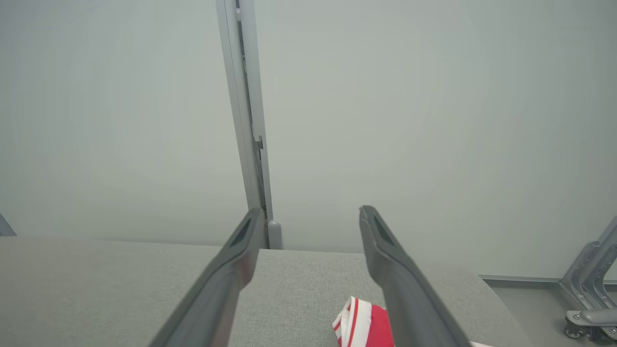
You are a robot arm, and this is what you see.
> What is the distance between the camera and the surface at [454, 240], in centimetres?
I'd say 64.2 cm.
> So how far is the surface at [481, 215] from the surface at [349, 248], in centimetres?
They're about 35.5 cm apart.
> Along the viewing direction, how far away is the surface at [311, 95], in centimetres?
Depth: 50.4 cm.
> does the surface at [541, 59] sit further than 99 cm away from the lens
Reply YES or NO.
NO.
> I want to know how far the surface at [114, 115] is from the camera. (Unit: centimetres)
The camera is 56.9 cm from the surface at [114, 115].
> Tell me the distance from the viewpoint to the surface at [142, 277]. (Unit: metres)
Depth: 0.358 m.
